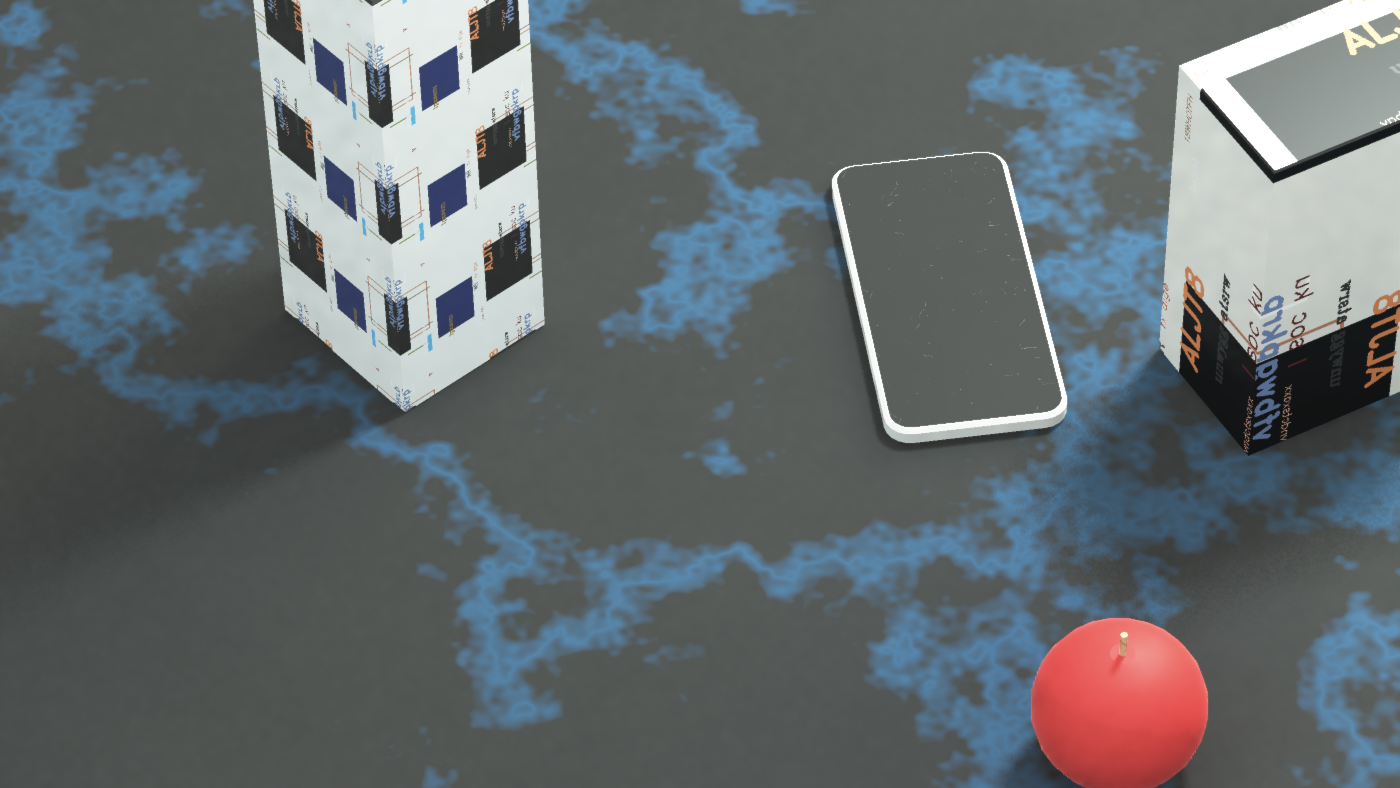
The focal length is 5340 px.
Input: depth from camera for the phone located at (947, 298)
A) 1.3m
B) 0.8m
C) 2.1m
D) 0.5m
Output: C)
Input: Estimate how far from the lens the spot at (1082, 780) is.
A) 0.9m
B) 1.9m
Output: B)
Input: From where this photo was taken, how far away is the spot at (870, 230)?
A) 2.1m
B) 6.9m
C) 3.8m
Output: A)
Input: Is the spot at (1007, 316) more distant from the camera than 1m?
A) Yes
B) No
Output: A)
Input: distance camera the spot at (899, 221)
A) 2.1m
B) 3.4m
Output: A)
Input: the depth at the spot at (741, 370)?
A) 2.0m
B) 3.0m
Output: A)
Input: Please report the distance between the lens and the spot at (1080, 454).
A) 5.7m
B) 3.4m
C) 9.7m
D) 2.0m
Output: D)
